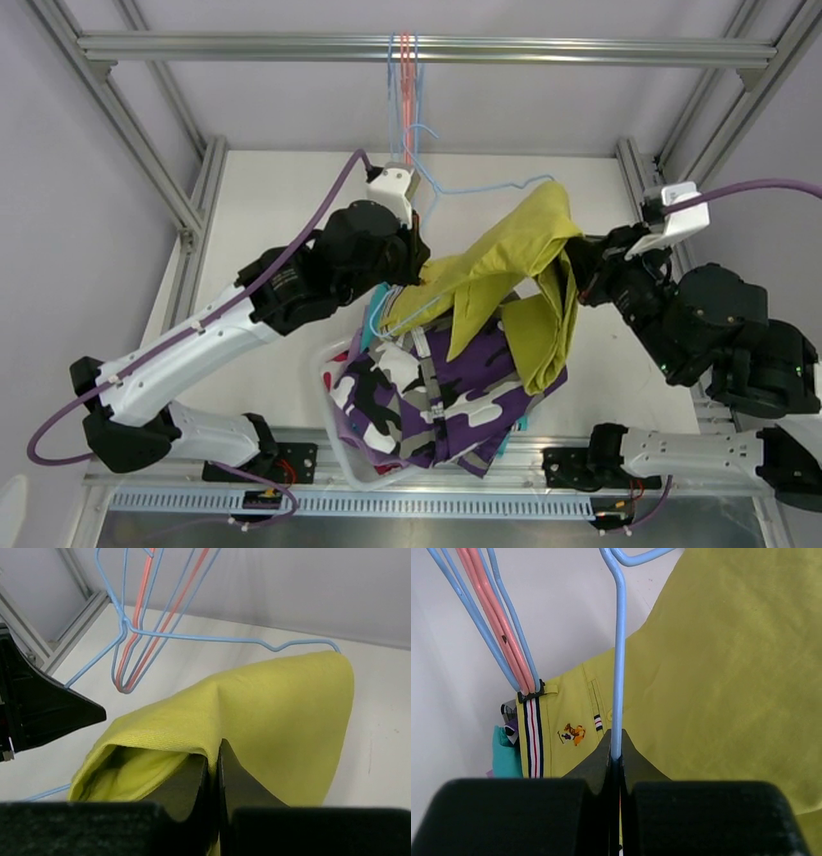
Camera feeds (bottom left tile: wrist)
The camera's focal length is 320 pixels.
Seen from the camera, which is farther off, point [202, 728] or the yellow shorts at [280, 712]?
I'd go with the yellow shorts at [280, 712].
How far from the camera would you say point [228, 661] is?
I'd say 79.8 cm.
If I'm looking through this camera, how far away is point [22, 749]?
The depth is 27.4 cm.
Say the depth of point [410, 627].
It's 70.5 cm away.
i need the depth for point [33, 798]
I'd estimate 65.7 cm.
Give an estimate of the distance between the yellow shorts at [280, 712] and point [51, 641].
It comes to 87.1 cm.
